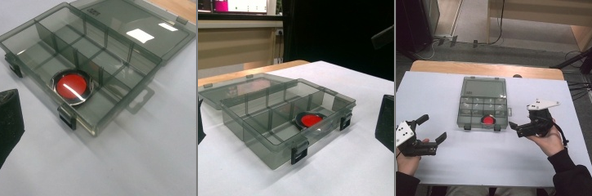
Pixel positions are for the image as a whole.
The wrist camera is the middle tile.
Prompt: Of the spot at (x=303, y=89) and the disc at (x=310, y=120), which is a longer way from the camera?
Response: Farther: the spot at (x=303, y=89)

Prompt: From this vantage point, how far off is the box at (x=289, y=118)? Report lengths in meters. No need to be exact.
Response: 0.31 meters.

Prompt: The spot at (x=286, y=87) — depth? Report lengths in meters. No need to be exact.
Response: Close to 0.38 meters.

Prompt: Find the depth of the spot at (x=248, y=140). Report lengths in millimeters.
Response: Roughly 238 millimeters.

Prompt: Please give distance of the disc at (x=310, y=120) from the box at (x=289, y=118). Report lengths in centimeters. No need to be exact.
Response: Estimated: 4 centimeters.

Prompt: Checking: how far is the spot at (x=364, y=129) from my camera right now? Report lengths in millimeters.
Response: 326 millimeters or so.

